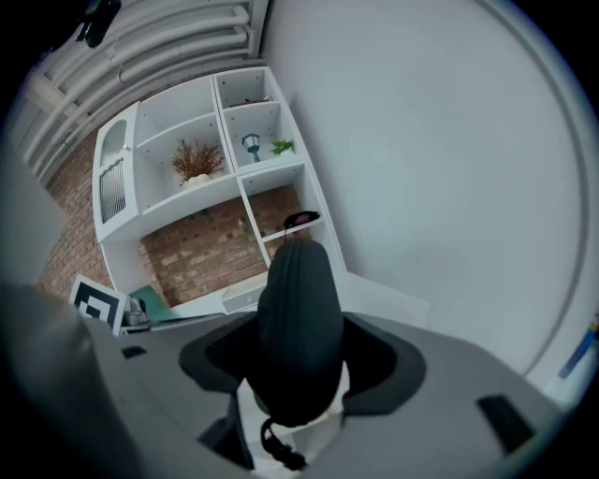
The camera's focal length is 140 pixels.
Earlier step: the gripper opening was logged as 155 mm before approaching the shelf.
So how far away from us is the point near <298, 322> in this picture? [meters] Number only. 0.075
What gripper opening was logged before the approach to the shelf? 155 mm
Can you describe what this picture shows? A wide-angle view past a dark gripper shows a white shelving unit holding a few decorations, beside a plain pale wall and in front of bricks and white pipes.
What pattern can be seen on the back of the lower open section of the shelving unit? A brick pattern
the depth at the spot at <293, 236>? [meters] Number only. 0.848
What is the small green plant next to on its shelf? It is next to a small lantern-like ornament.
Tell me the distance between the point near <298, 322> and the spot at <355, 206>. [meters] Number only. 0.619
